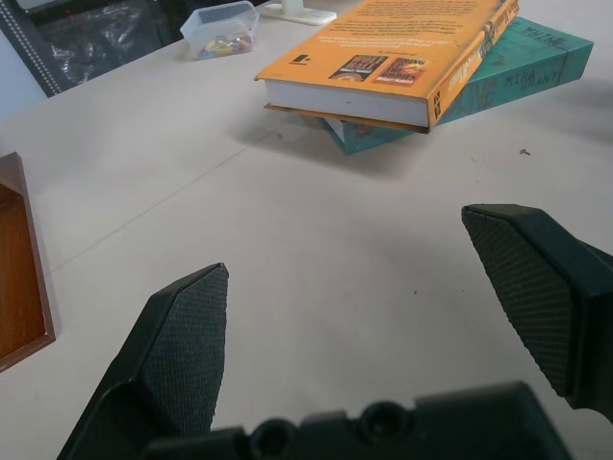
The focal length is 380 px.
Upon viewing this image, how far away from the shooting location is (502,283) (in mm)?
86

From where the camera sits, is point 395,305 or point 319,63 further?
point 319,63

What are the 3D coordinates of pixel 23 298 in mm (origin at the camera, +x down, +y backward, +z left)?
(48, -261, 198)

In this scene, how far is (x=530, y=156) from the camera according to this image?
304 mm

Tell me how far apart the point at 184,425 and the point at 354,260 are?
6.81 inches

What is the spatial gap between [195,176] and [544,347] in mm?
324

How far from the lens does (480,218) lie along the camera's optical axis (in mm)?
94

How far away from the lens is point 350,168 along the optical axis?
304 millimetres

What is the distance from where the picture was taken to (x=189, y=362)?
0.249 feet

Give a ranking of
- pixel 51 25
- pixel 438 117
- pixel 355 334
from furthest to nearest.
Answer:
pixel 51 25 > pixel 438 117 > pixel 355 334

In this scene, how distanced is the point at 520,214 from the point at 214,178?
0.963 ft

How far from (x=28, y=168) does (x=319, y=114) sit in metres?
0.337

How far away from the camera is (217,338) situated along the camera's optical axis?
93 millimetres

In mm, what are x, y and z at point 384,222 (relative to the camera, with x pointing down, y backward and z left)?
(-5, -256, -53)

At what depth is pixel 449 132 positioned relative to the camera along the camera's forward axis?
33.7cm

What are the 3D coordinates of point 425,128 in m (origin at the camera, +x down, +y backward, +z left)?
(-0.071, -0.265, -0.083)

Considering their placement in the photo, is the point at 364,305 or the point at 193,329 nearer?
the point at 193,329

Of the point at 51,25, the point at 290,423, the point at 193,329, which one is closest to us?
the point at 290,423

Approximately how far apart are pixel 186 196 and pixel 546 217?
0.299m

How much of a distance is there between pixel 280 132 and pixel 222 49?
287 mm

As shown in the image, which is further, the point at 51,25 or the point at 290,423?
the point at 51,25

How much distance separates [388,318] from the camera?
0.661ft

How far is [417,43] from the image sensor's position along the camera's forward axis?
315 millimetres
